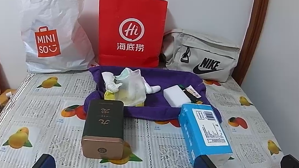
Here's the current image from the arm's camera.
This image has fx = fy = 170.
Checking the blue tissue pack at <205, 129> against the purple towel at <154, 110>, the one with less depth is the blue tissue pack.
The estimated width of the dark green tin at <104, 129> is 7.8 cm.
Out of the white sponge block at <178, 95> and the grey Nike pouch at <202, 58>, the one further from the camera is the grey Nike pouch.
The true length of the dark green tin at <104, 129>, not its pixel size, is 13.1 cm.
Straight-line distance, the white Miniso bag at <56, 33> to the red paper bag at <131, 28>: 24.9 cm.
